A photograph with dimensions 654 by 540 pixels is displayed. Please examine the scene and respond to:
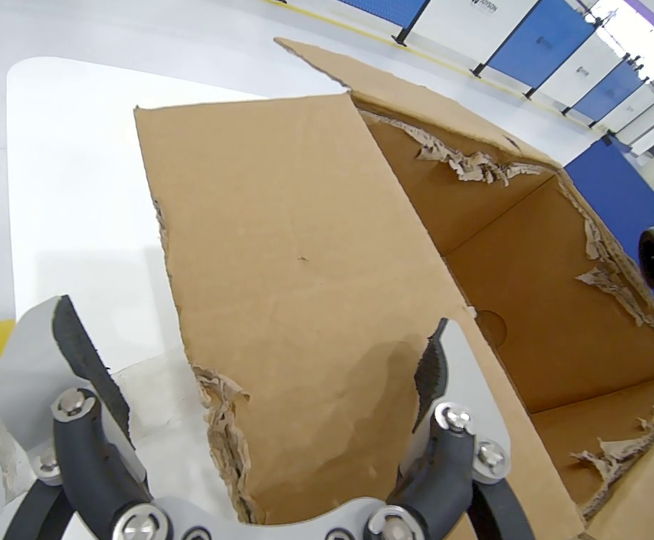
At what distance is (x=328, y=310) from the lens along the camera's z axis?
124mm

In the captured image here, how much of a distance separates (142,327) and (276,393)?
16.7 centimetres

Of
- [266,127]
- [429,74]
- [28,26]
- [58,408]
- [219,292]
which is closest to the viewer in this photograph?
[58,408]

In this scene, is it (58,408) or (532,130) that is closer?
(58,408)

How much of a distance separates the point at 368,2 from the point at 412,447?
3.90m

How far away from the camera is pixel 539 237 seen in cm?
41.3

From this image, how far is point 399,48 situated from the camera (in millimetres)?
3567

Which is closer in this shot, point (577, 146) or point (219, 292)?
point (219, 292)

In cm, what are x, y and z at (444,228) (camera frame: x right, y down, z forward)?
(12.9, -4.5, 41.5)

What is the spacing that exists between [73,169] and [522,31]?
17.129 feet

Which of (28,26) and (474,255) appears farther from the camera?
(28,26)

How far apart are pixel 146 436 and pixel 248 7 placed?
9.738 ft

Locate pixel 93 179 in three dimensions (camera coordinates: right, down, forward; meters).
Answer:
(-0.199, -0.080, 0.270)

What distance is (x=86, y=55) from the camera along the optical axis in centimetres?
133.5

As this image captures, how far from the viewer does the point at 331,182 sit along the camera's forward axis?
15.7 centimetres

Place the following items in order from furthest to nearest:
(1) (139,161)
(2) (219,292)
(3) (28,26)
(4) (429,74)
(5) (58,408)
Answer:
(4) (429,74) > (3) (28,26) > (1) (139,161) > (2) (219,292) > (5) (58,408)

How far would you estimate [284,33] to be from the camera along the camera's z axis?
8.023 ft

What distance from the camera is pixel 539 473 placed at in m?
0.12

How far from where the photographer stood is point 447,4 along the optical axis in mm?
3562

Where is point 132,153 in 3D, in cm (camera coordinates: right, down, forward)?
(-18.4, -11.4, 31.0)

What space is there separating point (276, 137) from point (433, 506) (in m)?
0.15

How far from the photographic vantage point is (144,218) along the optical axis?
278mm
